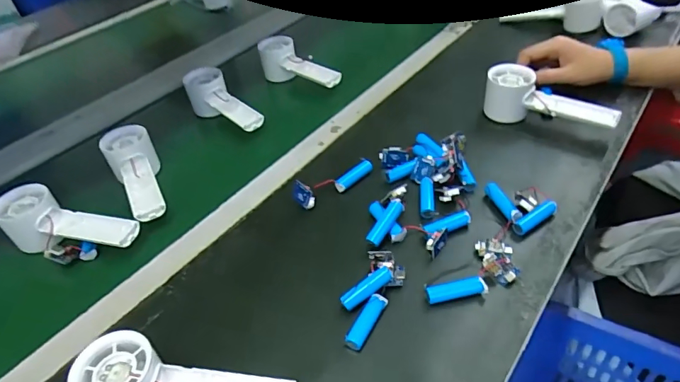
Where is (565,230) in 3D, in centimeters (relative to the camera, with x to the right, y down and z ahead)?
(22.3, 3.9, 45.6)

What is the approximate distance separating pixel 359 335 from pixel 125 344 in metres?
0.182

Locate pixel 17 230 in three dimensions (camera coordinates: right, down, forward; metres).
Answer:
(-0.350, 0.043, 0.499)

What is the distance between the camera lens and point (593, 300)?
62.7 cm

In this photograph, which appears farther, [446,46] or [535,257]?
[446,46]

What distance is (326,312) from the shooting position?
41.4 centimetres

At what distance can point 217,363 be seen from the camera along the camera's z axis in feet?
1.208

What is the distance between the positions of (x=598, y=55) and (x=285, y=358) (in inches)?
21.62

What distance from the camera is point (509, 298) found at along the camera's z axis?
0.403 meters

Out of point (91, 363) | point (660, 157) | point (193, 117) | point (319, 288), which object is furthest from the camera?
point (660, 157)

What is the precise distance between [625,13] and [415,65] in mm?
345

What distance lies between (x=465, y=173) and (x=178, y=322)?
0.329m

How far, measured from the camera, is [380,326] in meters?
0.403

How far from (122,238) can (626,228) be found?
62.9 centimetres

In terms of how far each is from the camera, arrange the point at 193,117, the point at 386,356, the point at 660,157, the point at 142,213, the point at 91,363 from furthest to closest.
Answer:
the point at 660,157, the point at 193,117, the point at 142,213, the point at 386,356, the point at 91,363

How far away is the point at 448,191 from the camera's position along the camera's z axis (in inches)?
19.26

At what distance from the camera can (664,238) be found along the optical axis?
586 millimetres

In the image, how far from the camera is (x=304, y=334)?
395mm

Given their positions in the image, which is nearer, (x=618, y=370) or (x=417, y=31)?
(x=618, y=370)

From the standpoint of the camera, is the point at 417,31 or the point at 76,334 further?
the point at 417,31

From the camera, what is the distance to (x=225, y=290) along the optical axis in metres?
0.429

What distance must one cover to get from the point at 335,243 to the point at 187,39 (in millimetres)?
1672

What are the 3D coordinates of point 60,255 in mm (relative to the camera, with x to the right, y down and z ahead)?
(-298, 68, 490)
